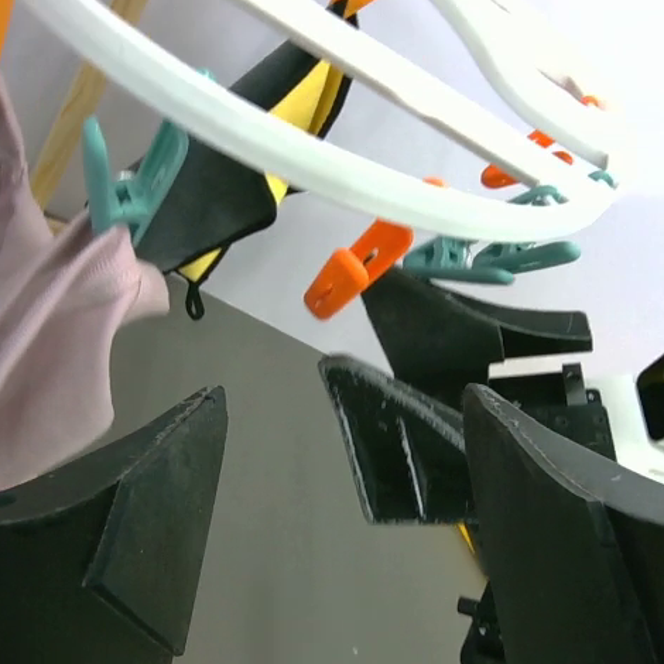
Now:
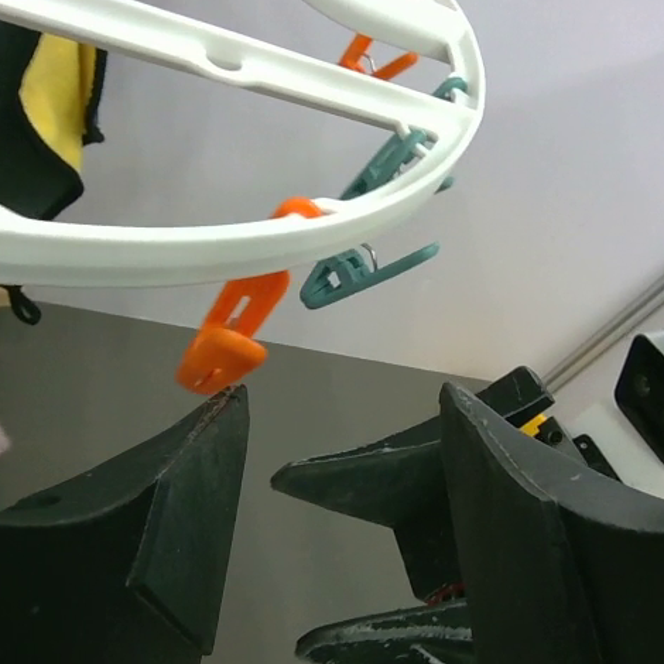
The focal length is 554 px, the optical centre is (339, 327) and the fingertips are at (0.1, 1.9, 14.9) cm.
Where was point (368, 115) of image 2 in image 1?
[514, 167]
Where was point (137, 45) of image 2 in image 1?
[372, 78]
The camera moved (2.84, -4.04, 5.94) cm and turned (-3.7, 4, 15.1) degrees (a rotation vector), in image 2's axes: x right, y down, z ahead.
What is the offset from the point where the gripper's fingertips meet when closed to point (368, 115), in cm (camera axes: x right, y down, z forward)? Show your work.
In image 1: (514, 167)
Lens distortion: small
With the camera's turn undone = (514, 167) rotated by (3.7, -4, -15.1) degrees = (424, 95)
Shift in x = 424 − 368 = 56 px
Pixels from centre = 424 − 339 = 85 px
Depth = (focal length × move right − pixels from centre × move ahead) / shift = (554 × 2.84 − 85 × 5.94) / 56 = (1573.36 − 504.9) / 56 = 1068.46 / 56 = 19.1 cm
Right of the camera = (x − centre x) × depth / focal length = (368 − 339) × 19.1 / 554 = 1.0 cm
Down from the camera = (y − centre y) × depth / focal length = (115 − 327) × 19.1 / 554 = -7.3 cm
From the fingertips = (right, down, depth) − fingertips = (1.0, -7.3, 19.1) − (0.1, 1.9, 14.9) = (0.9, -9.2, 4.2) cm
Between the fingers? no
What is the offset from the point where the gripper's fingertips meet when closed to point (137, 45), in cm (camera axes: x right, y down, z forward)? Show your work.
In image 1: (372, 78)
Lens distortion: small
With the camera's turn undone = (372, 78) rotated by (3.7, -4, -15.1) degrees = (261, 38)
Shift in x = 261 − 137 = 124 px
Pixels from centre = 261 − 339 = -78 px
Depth = (focal length × move right − pixels from centre × move ahead) / shift = (554 × 2.84 − (-78) × 5.94) / 124 = (1573.36 − (-463.32)) / 124 = 2036.68 / 124 = 16.4 cm
Right of the camera = (x − centre x) × depth / focal length = (137 − 339) × 16.4 / 554 = -6.0 cm
Down from the camera = (y − centre y) × depth / focal length = (45 − 327) × 16.4 / 554 = -8.3 cm
From the fingertips = (right, down, depth) − fingertips = (-6.0, -8.3, 16.4) − (0.1, 1.9, 14.9) = (-6.1, -10.2, 1.5) cm
Between the fingers? no
